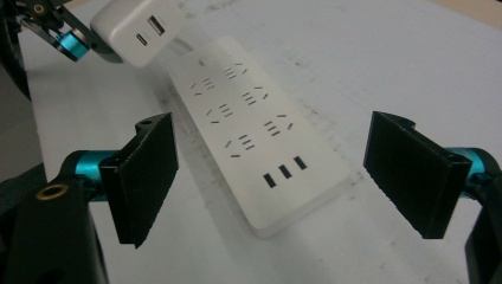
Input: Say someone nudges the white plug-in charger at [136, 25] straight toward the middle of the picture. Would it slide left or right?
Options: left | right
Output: right
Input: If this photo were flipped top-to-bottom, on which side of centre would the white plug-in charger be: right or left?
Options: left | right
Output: left
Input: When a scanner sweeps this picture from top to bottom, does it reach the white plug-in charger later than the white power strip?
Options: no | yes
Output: no
